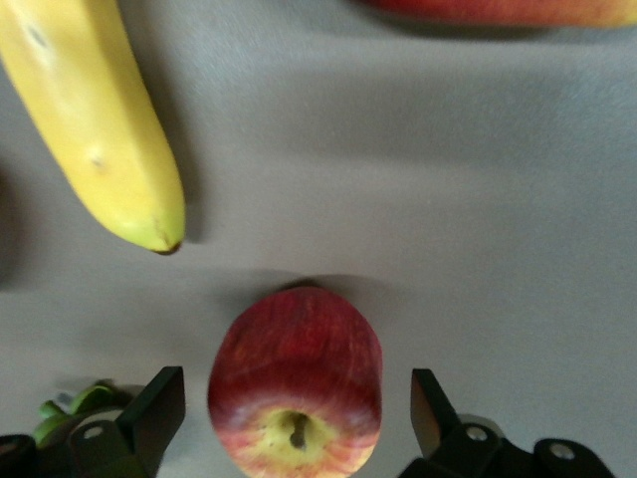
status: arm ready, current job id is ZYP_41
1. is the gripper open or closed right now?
the gripper is open.
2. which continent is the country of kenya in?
africa
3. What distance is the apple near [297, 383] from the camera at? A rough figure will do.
5in
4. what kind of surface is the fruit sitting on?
it's on a plain, smooth grey surface.
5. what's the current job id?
ZYP_41
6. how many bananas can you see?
just one
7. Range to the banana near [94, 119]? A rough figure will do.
5in
